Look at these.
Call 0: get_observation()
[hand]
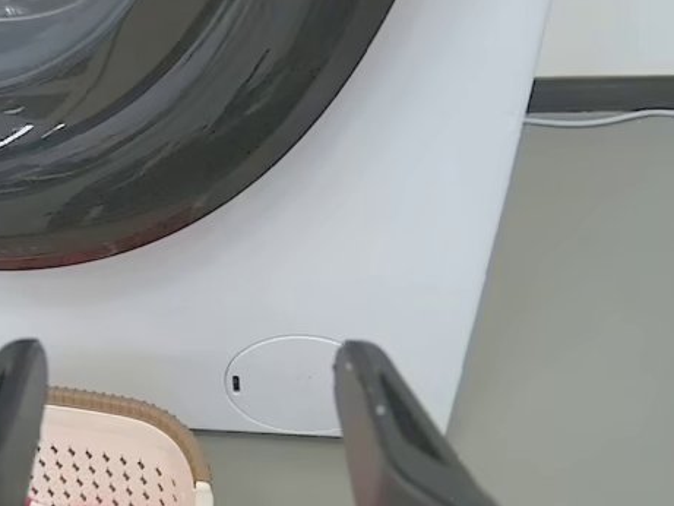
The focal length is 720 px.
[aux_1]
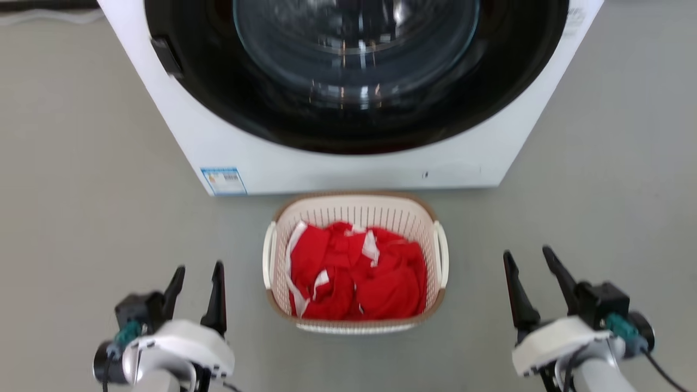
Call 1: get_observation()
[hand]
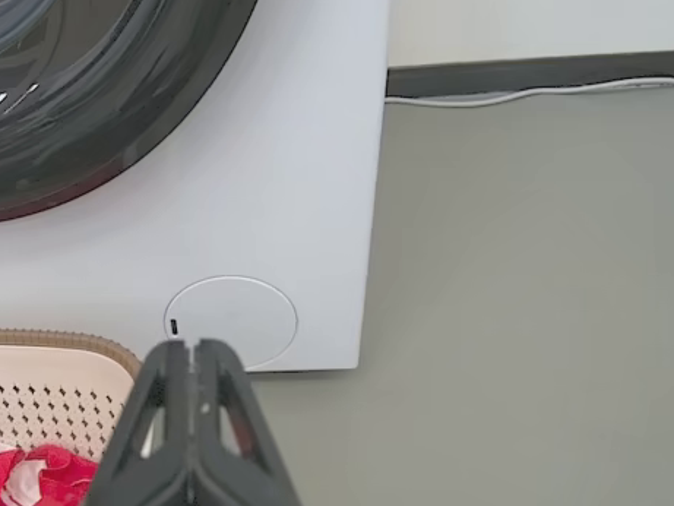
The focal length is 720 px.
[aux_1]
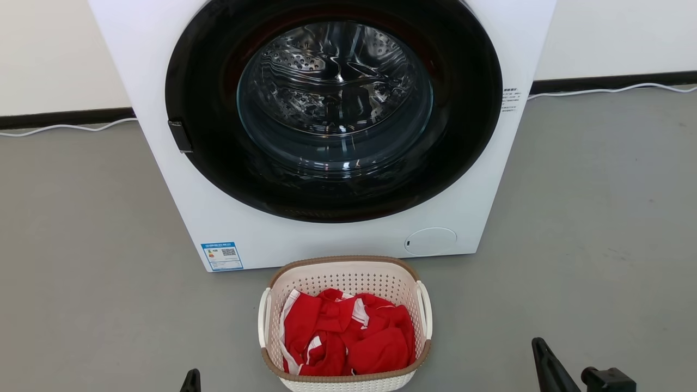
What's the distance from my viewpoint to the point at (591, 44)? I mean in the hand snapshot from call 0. Somewhere near 86.3 cm.
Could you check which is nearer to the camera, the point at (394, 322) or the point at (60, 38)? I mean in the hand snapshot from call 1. It looks like the point at (60, 38) is nearer.
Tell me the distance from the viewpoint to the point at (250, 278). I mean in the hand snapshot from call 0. Roughly 44.5 cm.
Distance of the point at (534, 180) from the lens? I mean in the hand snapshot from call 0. The camera is 84.7 cm from the point at (534, 180).
